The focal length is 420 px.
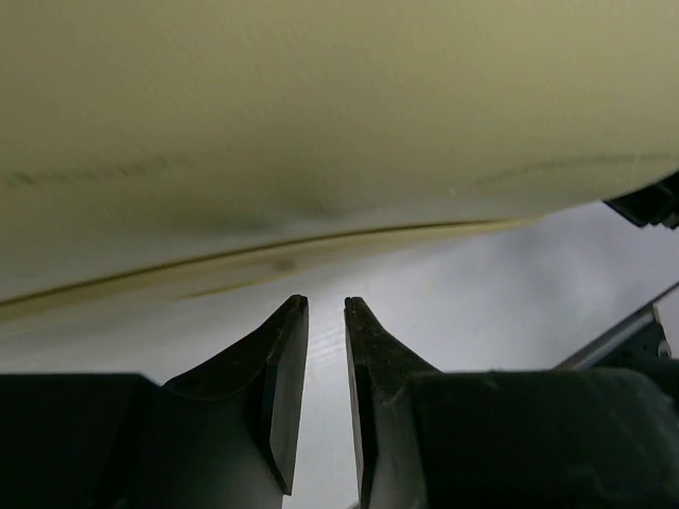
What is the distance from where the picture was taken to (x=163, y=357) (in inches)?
8.90

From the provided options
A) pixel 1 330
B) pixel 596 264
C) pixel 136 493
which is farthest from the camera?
pixel 596 264

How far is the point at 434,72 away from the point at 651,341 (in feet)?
1.687

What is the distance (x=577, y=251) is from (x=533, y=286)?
0.085 metres

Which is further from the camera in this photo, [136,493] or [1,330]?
[1,330]

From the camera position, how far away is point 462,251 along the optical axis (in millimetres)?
346

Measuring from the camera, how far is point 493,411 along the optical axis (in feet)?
0.105

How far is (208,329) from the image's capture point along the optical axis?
0.786 feet

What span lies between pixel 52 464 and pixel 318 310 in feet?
0.804

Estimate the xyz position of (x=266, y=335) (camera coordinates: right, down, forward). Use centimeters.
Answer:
(-1.9, 1.9, 10.6)

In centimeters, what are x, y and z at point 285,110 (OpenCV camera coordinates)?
(-1.3, -3.4, 9.4)

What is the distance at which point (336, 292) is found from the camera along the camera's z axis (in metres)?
0.284

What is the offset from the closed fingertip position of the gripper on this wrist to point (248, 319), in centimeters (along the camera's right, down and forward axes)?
(-5.1, 2.0, 10.3)

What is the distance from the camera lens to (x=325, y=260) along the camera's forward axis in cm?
28.1

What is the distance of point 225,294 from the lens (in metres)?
0.246

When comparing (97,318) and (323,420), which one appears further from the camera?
(323,420)

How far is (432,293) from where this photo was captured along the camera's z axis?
1.069 ft

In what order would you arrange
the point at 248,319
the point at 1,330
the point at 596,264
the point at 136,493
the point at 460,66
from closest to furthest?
the point at 136,493 < the point at 460,66 < the point at 1,330 < the point at 248,319 < the point at 596,264

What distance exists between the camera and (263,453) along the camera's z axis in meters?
0.091

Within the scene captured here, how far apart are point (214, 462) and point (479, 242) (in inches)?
13.06

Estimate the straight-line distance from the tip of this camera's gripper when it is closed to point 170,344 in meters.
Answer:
0.123

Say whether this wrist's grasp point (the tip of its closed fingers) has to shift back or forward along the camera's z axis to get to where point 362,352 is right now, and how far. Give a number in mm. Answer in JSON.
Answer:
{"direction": "back", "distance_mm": 56}

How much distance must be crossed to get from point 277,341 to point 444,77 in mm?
76

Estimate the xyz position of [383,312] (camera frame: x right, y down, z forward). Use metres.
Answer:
(0.030, 0.038, 0.302)

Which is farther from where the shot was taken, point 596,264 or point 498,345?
point 596,264

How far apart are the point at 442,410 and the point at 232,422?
0.044 m

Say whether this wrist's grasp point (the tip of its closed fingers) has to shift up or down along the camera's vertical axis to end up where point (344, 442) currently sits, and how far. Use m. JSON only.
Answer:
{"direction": "down", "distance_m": 0.105}
